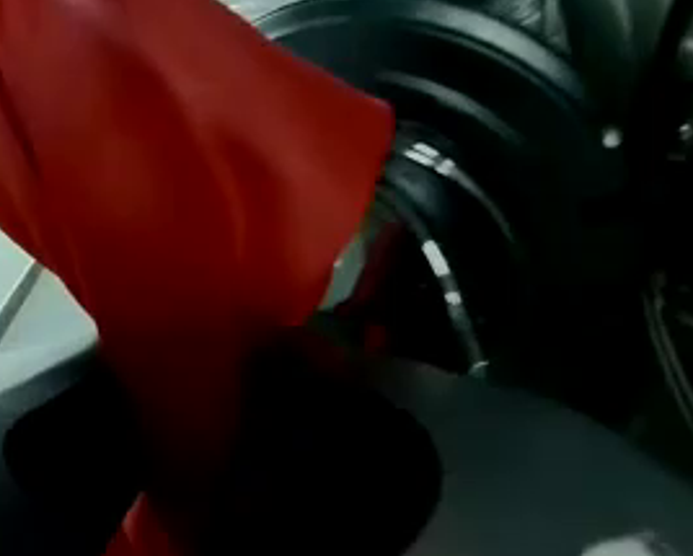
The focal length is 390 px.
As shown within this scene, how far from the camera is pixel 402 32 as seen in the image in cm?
23.1

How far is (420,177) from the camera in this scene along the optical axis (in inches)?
10.76

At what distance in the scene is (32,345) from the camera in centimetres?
133.6

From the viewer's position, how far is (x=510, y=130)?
252mm

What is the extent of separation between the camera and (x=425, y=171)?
0.892 ft

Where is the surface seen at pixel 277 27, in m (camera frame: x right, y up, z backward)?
(-0.043, 0.188, -0.256)

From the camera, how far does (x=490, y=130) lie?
255 mm

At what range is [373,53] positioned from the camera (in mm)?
243

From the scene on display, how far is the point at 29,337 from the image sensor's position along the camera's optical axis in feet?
4.554

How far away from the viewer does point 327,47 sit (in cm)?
24.9
